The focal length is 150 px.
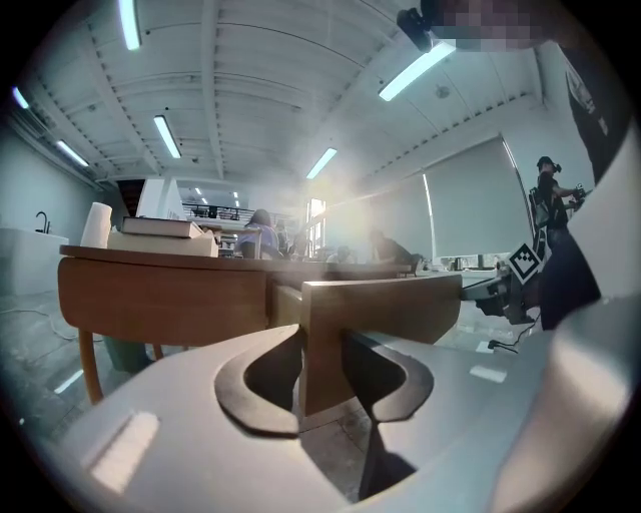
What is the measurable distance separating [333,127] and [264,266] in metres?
3.15

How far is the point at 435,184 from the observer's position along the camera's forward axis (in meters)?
2.52

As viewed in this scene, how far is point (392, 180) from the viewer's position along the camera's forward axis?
3378 millimetres

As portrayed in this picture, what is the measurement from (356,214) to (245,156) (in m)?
3.45

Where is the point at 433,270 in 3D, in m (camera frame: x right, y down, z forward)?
(2.117, 0.311, 2.432)

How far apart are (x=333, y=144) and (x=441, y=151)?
2.22 meters

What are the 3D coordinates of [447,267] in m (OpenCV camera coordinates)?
(2.324, 0.249, 2.277)

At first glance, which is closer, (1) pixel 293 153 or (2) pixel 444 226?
(2) pixel 444 226

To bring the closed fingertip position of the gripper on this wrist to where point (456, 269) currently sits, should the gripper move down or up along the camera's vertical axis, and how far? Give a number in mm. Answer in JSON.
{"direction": "down", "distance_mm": 213}

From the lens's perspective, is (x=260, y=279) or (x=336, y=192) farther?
(x=336, y=192)

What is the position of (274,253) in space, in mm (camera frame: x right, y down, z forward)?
(-470, 6, 1541)

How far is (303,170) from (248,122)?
188.4 cm

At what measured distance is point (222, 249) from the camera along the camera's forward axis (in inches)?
133.34

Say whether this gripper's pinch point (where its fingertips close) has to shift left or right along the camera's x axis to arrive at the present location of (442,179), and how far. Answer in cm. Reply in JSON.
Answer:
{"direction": "right", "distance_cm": 246.0}

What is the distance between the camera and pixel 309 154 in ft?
10.20

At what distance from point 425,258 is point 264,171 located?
4.46 m

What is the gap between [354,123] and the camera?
218.0 cm

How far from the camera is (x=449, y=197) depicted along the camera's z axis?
229.0 centimetres

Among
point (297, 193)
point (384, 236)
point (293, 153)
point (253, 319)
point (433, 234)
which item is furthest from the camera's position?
point (297, 193)

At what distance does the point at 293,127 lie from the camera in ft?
7.58

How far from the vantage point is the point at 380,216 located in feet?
12.86

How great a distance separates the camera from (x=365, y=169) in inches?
141.75

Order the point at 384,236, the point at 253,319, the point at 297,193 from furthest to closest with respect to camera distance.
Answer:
the point at 297,193
the point at 384,236
the point at 253,319

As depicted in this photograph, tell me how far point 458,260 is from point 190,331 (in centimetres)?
316.9

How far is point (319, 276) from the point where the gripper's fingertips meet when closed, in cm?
14.9

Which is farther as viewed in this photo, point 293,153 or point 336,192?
point 336,192

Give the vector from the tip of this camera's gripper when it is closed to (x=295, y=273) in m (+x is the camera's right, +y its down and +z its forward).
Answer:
(-0.046, -0.022, 0.127)
